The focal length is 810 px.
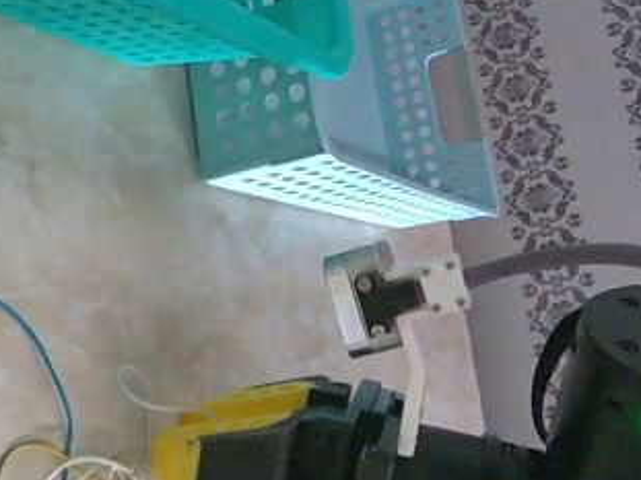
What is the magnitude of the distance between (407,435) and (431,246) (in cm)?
44.1

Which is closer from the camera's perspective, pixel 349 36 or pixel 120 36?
pixel 120 36

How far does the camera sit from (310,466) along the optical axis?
0.994 feet

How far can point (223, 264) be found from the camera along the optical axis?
440 mm

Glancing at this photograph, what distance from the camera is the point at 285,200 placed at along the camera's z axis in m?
0.50

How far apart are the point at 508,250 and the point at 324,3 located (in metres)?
0.51

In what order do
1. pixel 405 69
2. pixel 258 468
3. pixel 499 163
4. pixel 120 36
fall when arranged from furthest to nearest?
pixel 499 163, pixel 405 69, pixel 120 36, pixel 258 468

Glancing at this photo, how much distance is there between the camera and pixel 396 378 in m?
0.61

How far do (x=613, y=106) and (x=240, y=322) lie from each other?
52.2 cm

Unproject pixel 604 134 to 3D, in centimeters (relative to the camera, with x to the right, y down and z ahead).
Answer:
(27.8, -10.4, 80.9)

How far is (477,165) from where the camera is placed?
644 mm

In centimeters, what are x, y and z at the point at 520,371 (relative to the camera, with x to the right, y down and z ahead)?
(19.7, 13.0, 82.2)

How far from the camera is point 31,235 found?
0.32 metres

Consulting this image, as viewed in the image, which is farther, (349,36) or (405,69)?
(405,69)

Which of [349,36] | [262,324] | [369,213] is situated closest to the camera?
[349,36]

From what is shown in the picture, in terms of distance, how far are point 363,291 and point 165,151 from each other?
159mm

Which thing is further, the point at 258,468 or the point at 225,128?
the point at 225,128

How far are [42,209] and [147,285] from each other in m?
0.07

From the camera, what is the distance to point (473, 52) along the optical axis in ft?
2.89

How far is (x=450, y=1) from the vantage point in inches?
26.19

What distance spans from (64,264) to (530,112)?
0.62 metres

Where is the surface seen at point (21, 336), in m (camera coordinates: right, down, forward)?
(-0.116, 0.038, 0.309)

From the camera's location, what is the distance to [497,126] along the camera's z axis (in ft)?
2.82
